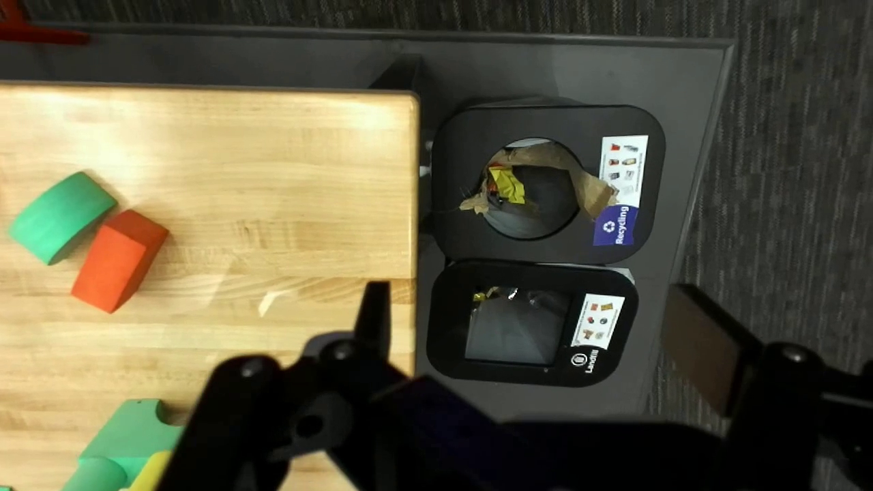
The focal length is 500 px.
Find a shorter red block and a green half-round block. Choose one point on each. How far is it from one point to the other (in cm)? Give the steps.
Shorter red block: at (119, 259), depth ≈ 39.1 cm
Green half-round block: at (63, 217), depth ≈ 38.2 cm
Difference in the image plane ≈ 4.9 cm
Depth difference = 39.1 - 38.2 = 0.9 cm
Straight-line distance = √(difference in the image plane² + depth difference²) = √(4.9² + 0.9²) = 5.0 cm
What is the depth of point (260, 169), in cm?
40.3
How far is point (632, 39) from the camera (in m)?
1.300
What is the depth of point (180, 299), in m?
0.445
